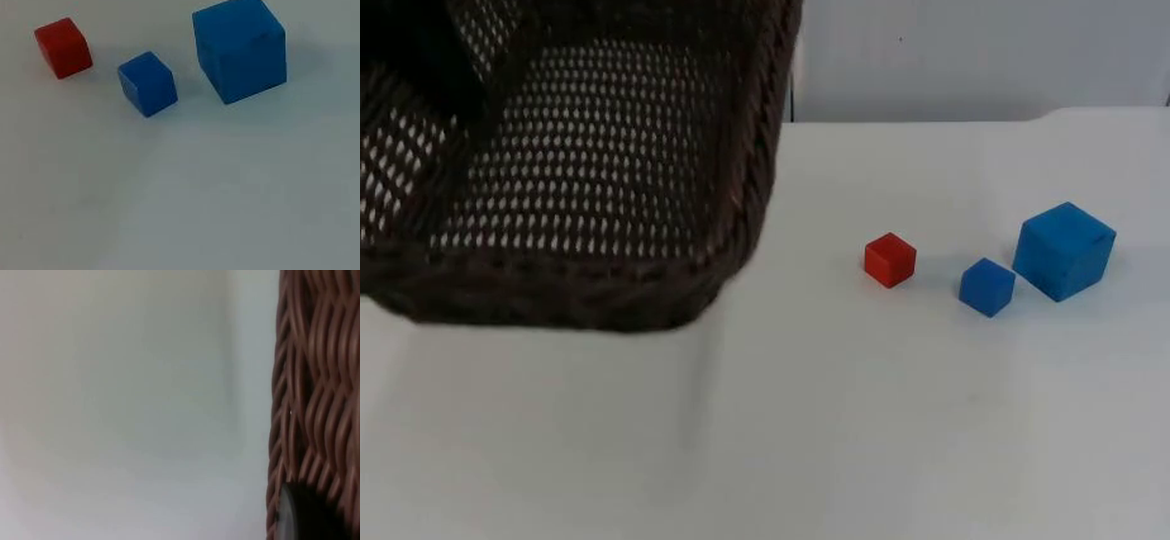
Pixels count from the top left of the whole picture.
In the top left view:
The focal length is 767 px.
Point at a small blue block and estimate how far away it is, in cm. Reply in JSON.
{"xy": [148, 84], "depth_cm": 52.7}
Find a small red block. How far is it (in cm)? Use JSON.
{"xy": [65, 48], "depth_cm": 55.9}
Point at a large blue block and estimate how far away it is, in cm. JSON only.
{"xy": [238, 48], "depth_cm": 51.3}
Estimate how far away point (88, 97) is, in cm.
56.1
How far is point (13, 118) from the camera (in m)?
0.55
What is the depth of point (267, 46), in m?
0.52
